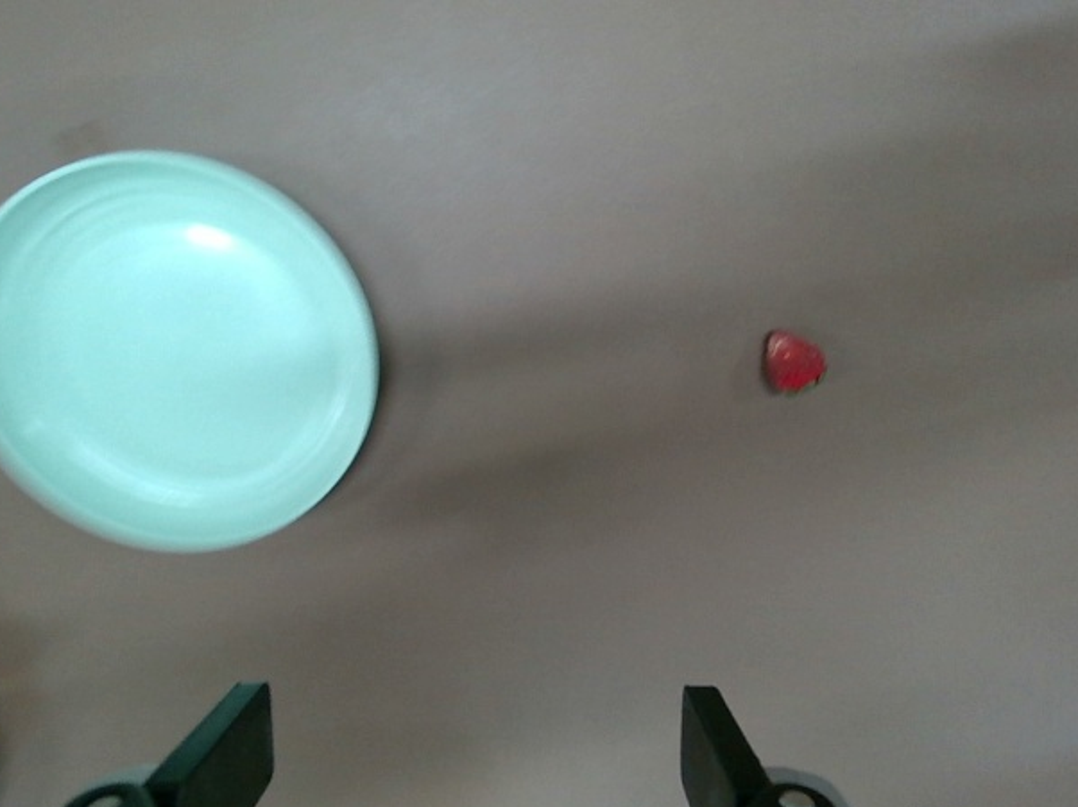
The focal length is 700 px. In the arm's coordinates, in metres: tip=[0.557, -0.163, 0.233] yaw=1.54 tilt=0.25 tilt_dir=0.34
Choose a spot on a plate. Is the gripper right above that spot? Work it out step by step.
Plate: pixel (165, 344)
Where the gripper would land: (462, 413)
Offset right in the image ≈ -0.152 m
Offset up in the image ≈ 0.046 m
Image right, in the arm's axes = (cos(yaw), sin(yaw)) = (cos(1.54), sin(1.54)) = (0.031, 1.000)
Image up, in the arm's axes = (-sin(yaw), cos(yaw)) = (-1.000, 0.031)
Move = offset right * image right + offset up * image up = -0.152 * (0.031, 1.000) + 0.046 * (-1.000, 0.031) = (-0.051, -0.151) m
New position = tip + move = (0.557, -0.163) + (-0.051, -0.151) = (0.506, -0.314) m
Distance to move = sqrt((-0.051)^2 + (-0.151)^2) = 0.159 m
Lined up (within 0.02 m)? 0.159 >= 0.02, so no
